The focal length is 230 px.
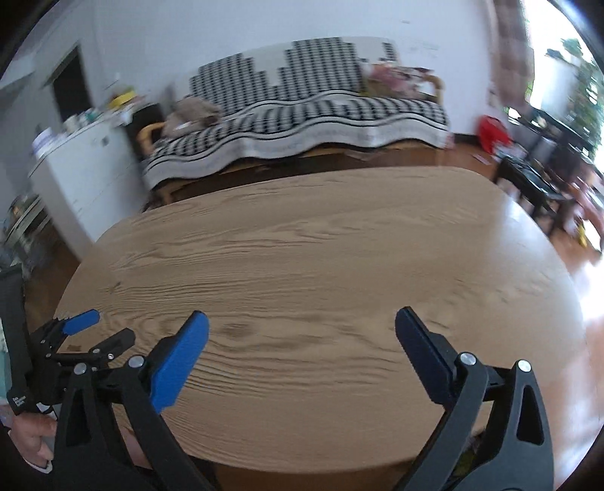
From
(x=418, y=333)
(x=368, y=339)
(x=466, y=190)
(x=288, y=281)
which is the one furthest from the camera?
(x=466, y=190)

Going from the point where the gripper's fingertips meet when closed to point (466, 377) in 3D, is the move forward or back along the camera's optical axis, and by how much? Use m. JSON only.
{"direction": "back", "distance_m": 0.076}

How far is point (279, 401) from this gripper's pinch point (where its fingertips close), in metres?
0.146

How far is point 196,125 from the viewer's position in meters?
1.095

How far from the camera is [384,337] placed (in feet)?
0.776

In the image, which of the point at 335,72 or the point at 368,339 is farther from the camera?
the point at 335,72

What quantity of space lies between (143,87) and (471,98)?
2881 millimetres

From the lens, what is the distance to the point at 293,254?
0.353 meters

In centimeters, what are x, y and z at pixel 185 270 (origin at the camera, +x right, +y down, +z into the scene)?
(-20.5, 3.9, 36.7)

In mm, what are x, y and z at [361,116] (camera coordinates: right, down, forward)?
(272, -607, 928)

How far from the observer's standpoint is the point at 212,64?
1.154m

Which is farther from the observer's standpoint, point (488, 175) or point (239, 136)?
point (488, 175)

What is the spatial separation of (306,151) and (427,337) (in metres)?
1.085

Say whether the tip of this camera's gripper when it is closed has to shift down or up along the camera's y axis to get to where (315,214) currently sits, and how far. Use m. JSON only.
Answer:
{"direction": "up", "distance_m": 0.096}

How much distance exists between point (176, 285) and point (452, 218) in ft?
1.623

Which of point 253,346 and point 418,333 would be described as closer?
point 418,333

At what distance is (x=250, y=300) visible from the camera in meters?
0.304

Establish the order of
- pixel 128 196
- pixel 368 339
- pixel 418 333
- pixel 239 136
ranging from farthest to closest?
pixel 128 196, pixel 239 136, pixel 368 339, pixel 418 333

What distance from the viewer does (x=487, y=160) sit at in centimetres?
141.8

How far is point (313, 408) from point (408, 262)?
0.228 meters

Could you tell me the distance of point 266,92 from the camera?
126.3cm

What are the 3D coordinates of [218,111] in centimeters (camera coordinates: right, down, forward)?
(-55.5, -89.7, 125.8)

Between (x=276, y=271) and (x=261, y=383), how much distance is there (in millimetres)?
162

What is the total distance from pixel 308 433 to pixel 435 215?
1.270 ft

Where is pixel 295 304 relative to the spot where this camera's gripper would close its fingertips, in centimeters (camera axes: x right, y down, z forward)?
(-1.1, 3.6, 16.0)

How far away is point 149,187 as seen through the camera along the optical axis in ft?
3.624

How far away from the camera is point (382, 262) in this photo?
31.4 cm
